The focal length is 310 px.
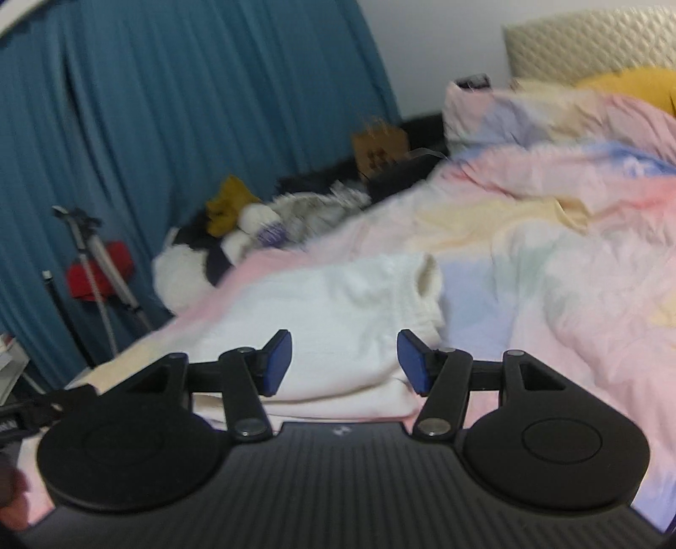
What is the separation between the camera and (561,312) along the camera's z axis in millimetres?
321

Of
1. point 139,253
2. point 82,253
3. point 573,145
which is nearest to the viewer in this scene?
point 573,145

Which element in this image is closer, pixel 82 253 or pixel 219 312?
pixel 219 312

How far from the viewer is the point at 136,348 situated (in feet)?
2.005

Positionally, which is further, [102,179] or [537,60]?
[102,179]

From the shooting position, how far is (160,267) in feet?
4.039

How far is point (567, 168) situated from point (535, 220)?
0.175 m

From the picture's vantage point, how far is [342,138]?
1744mm

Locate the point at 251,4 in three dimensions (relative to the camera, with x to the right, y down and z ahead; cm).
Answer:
(-52.3, -148.4, 124.8)

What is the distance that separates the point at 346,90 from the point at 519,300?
1698 mm

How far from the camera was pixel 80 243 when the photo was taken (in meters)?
1.087

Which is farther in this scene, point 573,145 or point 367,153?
point 367,153

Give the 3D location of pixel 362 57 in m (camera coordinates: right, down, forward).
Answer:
(0.113, -1.295, 1.632)

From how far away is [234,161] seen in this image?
5.016ft

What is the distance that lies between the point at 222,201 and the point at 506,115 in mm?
1127

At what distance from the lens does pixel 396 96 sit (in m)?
1.778

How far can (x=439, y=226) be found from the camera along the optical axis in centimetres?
62.9

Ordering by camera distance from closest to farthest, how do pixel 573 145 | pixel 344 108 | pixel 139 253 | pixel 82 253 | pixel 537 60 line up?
1. pixel 573 145
2. pixel 537 60
3. pixel 82 253
4. pixel 139 253
5. pixel 344 108

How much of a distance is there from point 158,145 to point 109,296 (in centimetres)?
81.6

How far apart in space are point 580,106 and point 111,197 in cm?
190.8

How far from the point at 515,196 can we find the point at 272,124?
4.462 ft

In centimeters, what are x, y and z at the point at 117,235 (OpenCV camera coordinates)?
(-118.4, -17.2, 133.0)

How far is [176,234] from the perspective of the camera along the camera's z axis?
139.6 centimetres
